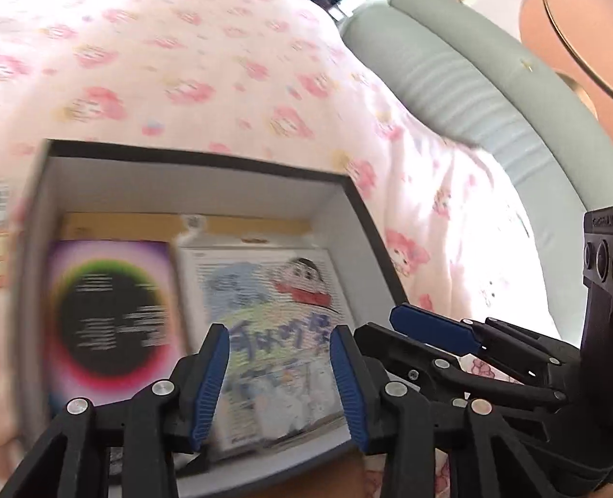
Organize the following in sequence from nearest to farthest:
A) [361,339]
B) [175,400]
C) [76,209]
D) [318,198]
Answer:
[175,400]
[361,339]
[76,209]
[318,198]

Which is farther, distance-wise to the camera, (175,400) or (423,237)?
(423,237)

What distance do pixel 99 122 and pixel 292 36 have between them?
0.65m

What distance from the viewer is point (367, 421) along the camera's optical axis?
6.9cm

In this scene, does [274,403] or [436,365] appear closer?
[436,365]

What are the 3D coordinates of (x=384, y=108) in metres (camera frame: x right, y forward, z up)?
(0.198, 0.649, 0.342)

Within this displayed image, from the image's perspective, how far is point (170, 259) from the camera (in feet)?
0.76

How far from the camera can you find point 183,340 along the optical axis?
0.20 meters

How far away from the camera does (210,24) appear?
58.6 cm

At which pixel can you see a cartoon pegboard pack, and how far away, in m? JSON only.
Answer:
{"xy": [273, 298], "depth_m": 0.274}

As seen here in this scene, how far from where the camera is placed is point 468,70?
0.77m

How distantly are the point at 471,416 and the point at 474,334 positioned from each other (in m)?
0.12

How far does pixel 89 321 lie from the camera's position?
0.17 meters

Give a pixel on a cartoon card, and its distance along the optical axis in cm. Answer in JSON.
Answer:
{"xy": [293, 400], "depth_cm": 22.4}

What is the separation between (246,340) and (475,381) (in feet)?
0.60

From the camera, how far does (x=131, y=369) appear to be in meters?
0.17

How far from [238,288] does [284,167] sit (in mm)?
123

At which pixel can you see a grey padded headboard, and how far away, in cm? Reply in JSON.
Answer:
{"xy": [494, 102], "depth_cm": 71.5}

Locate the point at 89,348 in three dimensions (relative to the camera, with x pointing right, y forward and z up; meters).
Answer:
(-0.150, 0.158, -0.069)

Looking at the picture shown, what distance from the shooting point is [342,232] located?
1.154 feet
